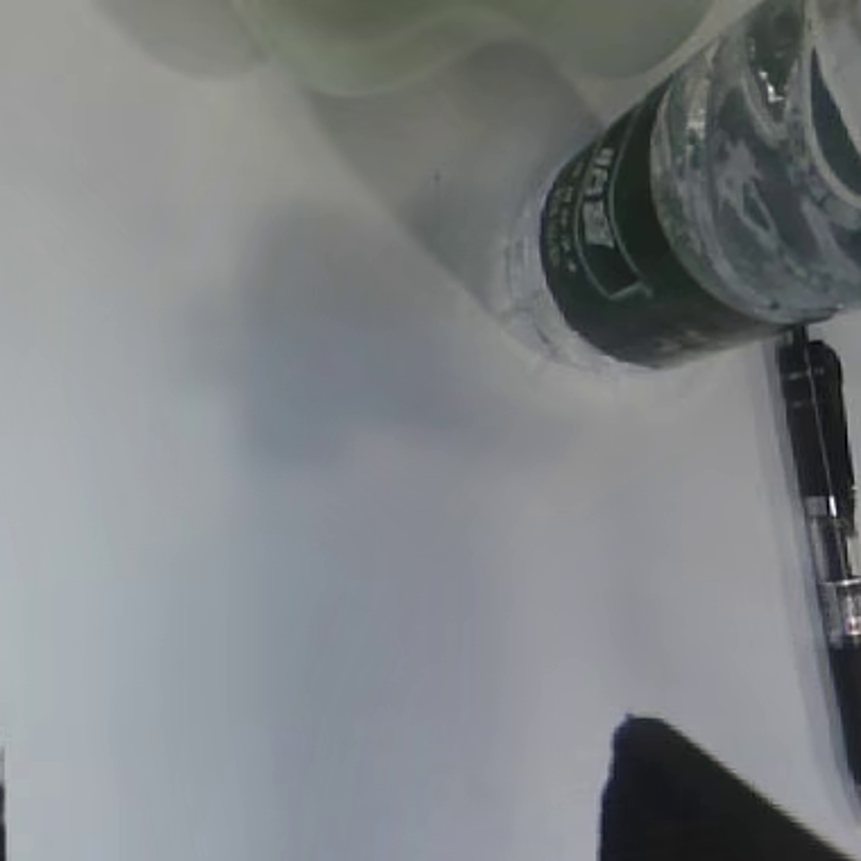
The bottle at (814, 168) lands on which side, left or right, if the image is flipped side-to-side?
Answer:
left
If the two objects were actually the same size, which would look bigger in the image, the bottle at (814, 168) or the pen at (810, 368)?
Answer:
the bottle
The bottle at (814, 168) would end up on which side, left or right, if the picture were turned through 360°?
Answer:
right
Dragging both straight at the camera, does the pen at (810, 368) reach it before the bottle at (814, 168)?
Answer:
no
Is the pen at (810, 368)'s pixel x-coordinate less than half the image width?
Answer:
no
